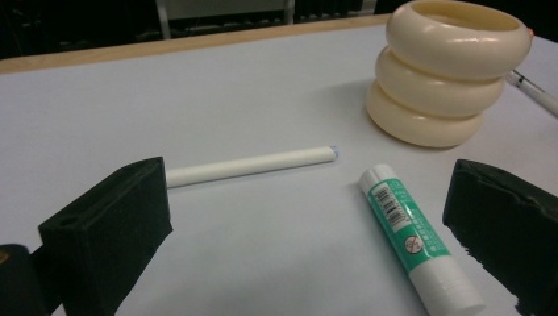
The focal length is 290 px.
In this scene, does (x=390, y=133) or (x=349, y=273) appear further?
(x=390, y=133)

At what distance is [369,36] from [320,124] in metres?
0.263

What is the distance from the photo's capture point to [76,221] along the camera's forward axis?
0.057 metres

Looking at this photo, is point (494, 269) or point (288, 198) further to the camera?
point (288, 198)

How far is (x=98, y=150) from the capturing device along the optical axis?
23.0cm

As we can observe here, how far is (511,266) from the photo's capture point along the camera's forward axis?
0.226 feet

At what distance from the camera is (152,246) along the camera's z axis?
0.258ft

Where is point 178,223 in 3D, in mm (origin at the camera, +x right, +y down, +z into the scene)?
(-66, 42, 186)

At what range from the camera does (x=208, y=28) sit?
6.286ft

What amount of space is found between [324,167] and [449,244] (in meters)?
0.099

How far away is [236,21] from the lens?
2.019 meters

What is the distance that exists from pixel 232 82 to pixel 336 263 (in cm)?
22.9

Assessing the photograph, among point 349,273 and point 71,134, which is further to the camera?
point 71,134

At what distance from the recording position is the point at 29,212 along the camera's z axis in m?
0.185

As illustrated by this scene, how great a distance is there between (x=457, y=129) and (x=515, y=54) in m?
0.064

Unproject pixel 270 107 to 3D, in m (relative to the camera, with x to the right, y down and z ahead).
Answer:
(-0.009, -0.051, 0.289)

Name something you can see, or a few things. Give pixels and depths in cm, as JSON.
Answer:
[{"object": "glue stick", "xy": [409, 237], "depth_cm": 16.3}]

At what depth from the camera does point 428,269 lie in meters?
0.152
